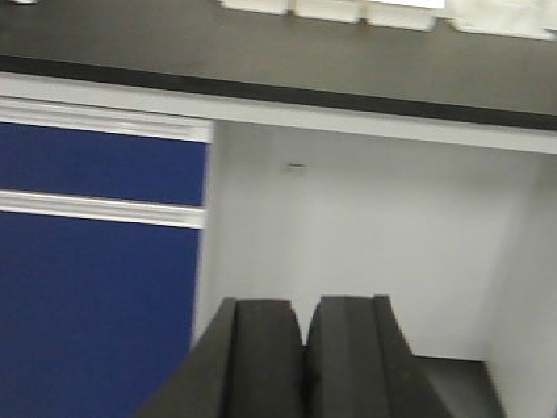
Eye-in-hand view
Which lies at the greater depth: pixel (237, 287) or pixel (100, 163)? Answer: Pixel (237, 287).
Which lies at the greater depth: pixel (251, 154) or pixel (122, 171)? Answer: Pixel (251, 154).
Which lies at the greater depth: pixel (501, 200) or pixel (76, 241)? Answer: Pixel (501, 200).
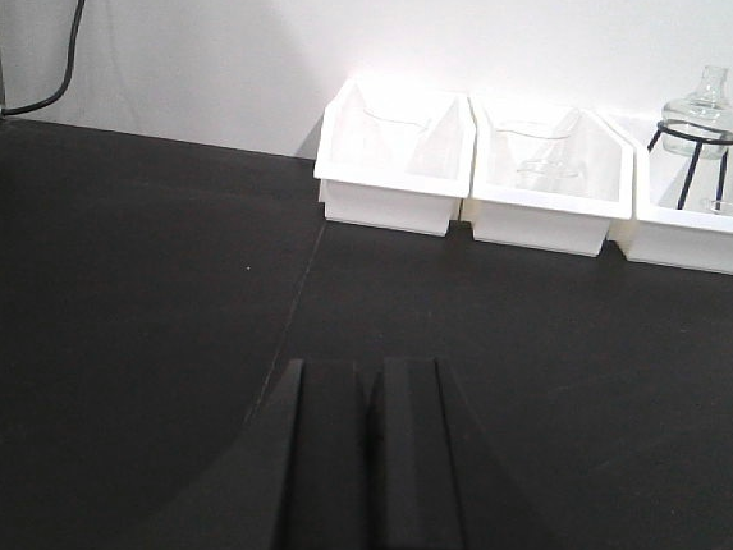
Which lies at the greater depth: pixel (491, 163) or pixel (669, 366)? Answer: Pixel (491, 163).
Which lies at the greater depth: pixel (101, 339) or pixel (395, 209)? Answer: Pixel (395, 209).
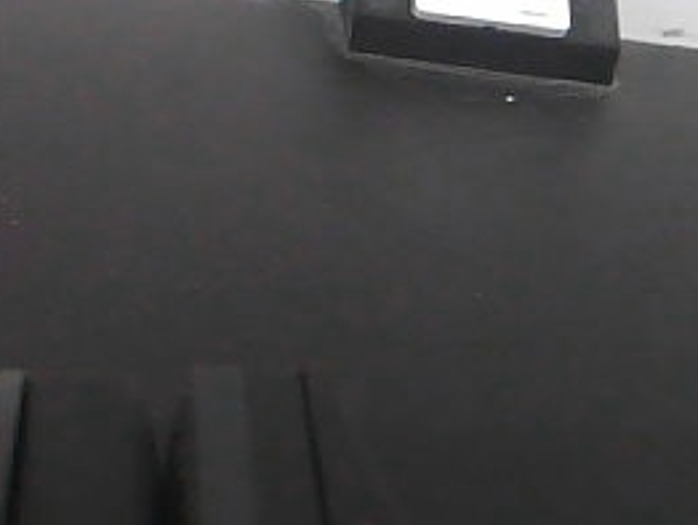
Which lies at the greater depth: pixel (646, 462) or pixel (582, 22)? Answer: Pixel (582, 22).
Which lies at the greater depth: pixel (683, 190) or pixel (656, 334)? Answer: Pixel (683, 190).
